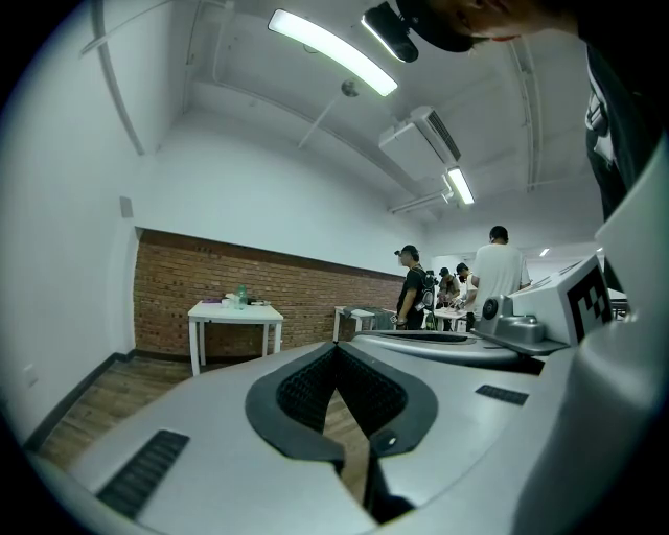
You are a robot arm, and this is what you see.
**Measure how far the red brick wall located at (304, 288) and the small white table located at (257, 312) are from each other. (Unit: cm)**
80 cm

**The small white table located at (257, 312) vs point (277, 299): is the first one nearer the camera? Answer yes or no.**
yes

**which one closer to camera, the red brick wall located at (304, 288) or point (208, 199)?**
point (208, 199)

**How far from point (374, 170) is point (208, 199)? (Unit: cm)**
248 cm

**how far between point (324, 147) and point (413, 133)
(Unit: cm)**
128 cm

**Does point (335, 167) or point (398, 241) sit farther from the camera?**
point (398, 241)

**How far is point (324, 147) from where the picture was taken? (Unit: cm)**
203 cm

